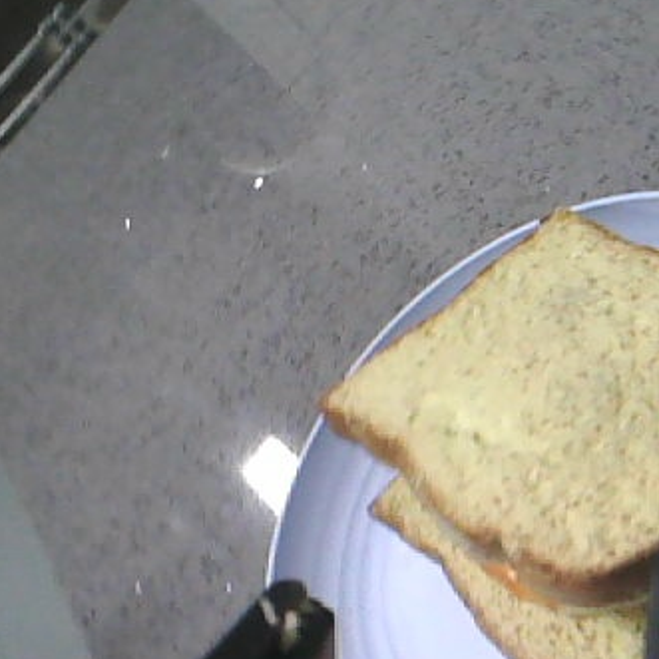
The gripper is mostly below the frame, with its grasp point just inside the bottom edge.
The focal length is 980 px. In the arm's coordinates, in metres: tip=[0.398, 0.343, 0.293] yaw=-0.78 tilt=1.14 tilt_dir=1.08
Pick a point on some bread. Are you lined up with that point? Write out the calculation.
Bread: at (600, 395)
Spot straight below the gripper: below the image
Offset right in the image: about -0.026 m
Offset up in the image: about 0.122 m
Image right, in the arm's axes = (cos(yaw), sin(yaw)) = (cos(-0.78), sin(-0.78)) = (0.711, -0.703)
Image up, in the arm's axes = (-sin(yaw), cos(yaw)) = (0.703, 0.711)
Move = offset right * image right + offset up * image up = -0.026 * (0.711, -0.703) + 0.122 * (0.703, 0.711) = (0.067, 0.105) m
Target = tip + move = (0.398, 0.343) + (0.067, 0.105) = (0.465, 0.448) m
Distance to move = sqrt(0.067^2 + 0.105^2) = 0.125 m
Lined up (within 0.02 m)? 0.125 >= 0.02, so no
